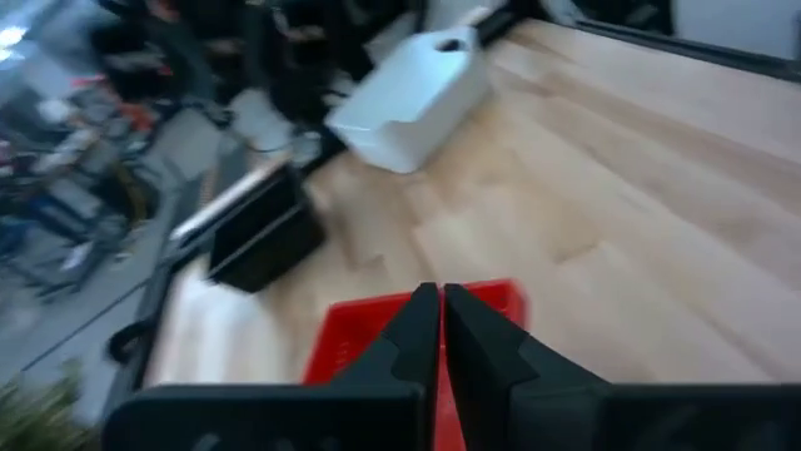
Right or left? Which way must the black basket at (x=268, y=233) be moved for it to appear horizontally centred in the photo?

Right

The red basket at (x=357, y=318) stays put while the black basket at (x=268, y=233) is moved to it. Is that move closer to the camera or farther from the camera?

Closer

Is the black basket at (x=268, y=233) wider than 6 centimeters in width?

Yes

